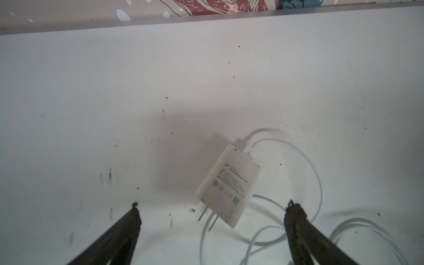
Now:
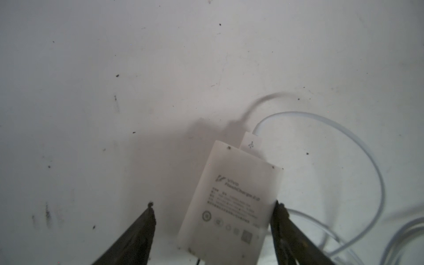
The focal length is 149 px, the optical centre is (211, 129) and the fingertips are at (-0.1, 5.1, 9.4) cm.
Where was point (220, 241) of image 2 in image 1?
[220, 199]
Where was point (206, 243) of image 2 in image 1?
[212, 197]
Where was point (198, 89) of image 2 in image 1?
[216, 114]
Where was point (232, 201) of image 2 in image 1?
[231, 179]
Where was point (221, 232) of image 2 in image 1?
[221, 194]
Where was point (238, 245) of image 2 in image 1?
[230, 204]
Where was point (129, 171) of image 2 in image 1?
[166, 157]
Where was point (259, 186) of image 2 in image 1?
[248, 175]
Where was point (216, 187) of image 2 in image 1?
[223, 169]
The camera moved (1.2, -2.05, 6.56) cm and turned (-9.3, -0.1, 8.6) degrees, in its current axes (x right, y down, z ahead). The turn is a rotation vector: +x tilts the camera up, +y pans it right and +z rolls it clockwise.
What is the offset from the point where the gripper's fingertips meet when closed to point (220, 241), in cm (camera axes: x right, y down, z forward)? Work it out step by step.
Match in image 1: (220, 199)
Lens distortion: small
Corrected for the turn = (220, 199) rotated by (9.3, 0.1, -8.6) degrees = (228, 169)
Parallax in y = 169 - 241 = -72 px
Pixels from centre = 169 - 129 = 40 px
Depth = (focal length · move down - pixels from centre · move ahead) / parallax = (149 · (-2.05) - 40 · 6.56) / (-72) = (-305.45 - 262.4) / (-72) = -567.85 / (-72) = 7.9 cm
Right of the camera ≈ 0.5 cm
Down from the camera ≈ 5.5 cm
From the fingertips = (right, down, depth) - fingertips = (0.5, 5.5, 7.9) - (-0.1, 5.1, 9.4) = (0.6, 0.4, -1.5) cm
Between the fingers? yes
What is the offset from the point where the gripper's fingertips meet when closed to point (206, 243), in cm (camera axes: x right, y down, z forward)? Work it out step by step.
Match in image 1: (212, 197)
Lens distortion: small
Corrected for the turn = (212, 197) rotated by (9.3, 0.1, -8.6) degrees = (220, 169)
Parallax in y = 169 - 243 = -74 px
Pixels from centre = 169 - 129 = 40 px
Depth = (focal length · move down - pixels from centre · move ahead) / parallax = (149 · (-2.05) - 40 · 6.56) / (-74) = (-305.45 - 262.4) / (-74) = -567.85 / (-74) = 7.7 cm
Right of the camera ≈ -0.2 cm
Down from the camera ≈ 5.5 cm
From the fingertips = (right, down, depth) - fingertips = (-0.2, 5.5, 7.7) - (-0.1, 5.1, 9.4) = (-0.1, 0.4, -1.7) cm
Between the fingers? yes
